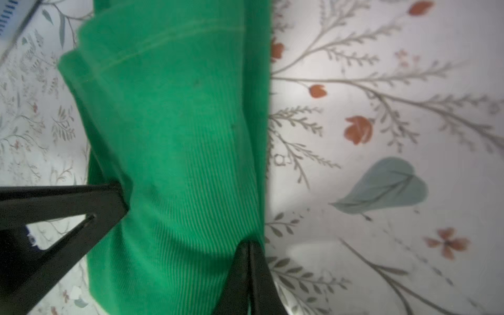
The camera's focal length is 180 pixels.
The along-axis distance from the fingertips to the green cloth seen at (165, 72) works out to 2.2 centimeters.
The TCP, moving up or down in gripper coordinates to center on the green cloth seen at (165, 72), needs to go 8.2 centimeters up.
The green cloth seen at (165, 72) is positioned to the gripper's left.
